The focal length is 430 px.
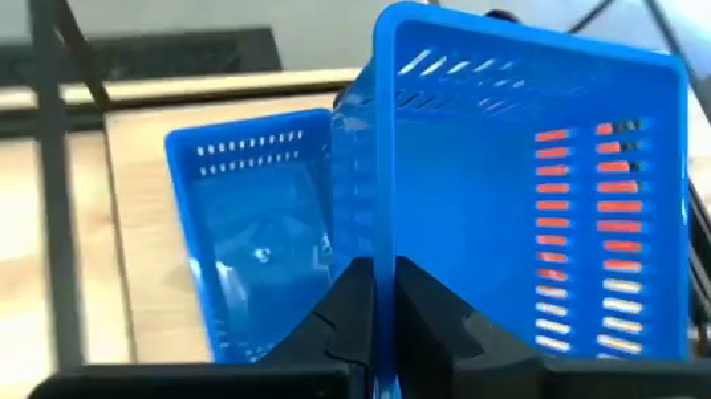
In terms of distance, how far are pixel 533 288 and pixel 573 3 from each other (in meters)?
2.237

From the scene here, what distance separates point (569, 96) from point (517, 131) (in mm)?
28

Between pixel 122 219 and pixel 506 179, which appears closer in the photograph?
pixel 506 179

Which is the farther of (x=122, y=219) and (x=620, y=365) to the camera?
(x=122, y=219)

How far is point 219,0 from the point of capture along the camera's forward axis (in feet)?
4.789

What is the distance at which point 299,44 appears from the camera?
1490 millimetres

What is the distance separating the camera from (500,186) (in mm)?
175

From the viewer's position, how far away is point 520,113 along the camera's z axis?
0.554 ft

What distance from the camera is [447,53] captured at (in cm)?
11.8

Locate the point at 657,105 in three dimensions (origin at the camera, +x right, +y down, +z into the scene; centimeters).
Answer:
(10.0, -3.1, 14.6)

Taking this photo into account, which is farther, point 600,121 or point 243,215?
point 243,215

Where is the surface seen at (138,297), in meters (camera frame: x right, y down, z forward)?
(-0.150, 0.068, 0.288)

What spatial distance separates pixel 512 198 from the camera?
0.177 meters

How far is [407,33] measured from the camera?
4.13 inches

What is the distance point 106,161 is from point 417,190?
281 mm

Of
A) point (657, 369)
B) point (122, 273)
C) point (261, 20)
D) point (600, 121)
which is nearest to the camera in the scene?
point (657, 369)

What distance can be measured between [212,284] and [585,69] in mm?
251

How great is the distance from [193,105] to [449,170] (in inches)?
11.12

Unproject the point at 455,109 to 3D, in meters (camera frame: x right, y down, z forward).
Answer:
(0.037, -0.033, 0.160)

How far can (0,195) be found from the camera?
0.318 meters

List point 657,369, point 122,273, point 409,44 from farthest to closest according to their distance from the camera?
point 122,273, point 409,44, point 657,369

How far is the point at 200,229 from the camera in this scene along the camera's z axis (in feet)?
0.988

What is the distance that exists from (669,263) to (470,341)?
0.384ft
